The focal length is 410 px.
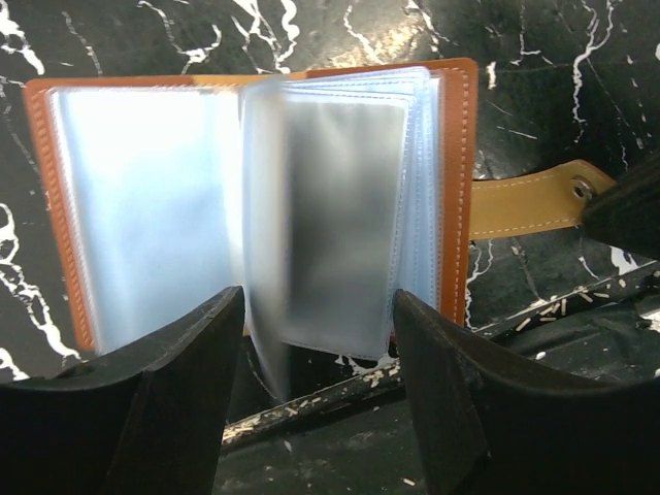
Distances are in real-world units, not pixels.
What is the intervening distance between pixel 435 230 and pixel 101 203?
0.394 ft

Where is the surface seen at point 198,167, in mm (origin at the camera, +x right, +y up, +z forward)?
(-44, 29, 143)

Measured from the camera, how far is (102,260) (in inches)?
5.95

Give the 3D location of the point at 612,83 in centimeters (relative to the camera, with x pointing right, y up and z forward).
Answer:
(10.1, 5.8, 13.8)

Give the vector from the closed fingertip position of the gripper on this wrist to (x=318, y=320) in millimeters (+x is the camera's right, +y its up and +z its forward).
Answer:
(0, -9, 6)

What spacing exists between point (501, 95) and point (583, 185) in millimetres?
42

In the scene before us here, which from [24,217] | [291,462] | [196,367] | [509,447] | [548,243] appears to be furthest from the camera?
[291,462]

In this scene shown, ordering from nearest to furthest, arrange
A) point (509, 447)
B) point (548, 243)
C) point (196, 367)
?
point (509, 447)
point (196, 367)
point (548, 243)

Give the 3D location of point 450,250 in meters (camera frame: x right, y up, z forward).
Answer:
(0.046, 0.000, 0.147)

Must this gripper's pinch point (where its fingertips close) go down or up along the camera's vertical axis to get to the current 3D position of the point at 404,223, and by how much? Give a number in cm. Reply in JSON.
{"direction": "up", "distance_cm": 2.8}

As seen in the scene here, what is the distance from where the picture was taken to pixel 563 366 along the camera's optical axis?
0.564 ft

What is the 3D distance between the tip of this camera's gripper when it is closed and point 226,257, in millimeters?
38

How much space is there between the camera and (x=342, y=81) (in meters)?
0.130

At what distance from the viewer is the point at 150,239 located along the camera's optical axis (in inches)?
5.85

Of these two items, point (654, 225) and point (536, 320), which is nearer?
point (654, 225)

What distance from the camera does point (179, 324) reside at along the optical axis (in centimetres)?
10.4

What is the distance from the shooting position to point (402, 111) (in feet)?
0.435

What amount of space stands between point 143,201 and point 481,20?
135 mm

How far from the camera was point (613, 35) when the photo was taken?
0.135 meters

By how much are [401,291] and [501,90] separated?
8.0cm

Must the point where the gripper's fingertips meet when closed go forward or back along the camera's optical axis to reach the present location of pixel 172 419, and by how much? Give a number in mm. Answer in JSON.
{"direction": "back", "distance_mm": 70}

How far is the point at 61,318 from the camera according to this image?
0.192 meters

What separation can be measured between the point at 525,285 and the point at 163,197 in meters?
0.143

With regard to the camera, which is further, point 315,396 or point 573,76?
point 315,396

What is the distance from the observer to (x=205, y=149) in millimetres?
141

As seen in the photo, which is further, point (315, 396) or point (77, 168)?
point (315, 396)

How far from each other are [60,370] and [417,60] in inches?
8.54
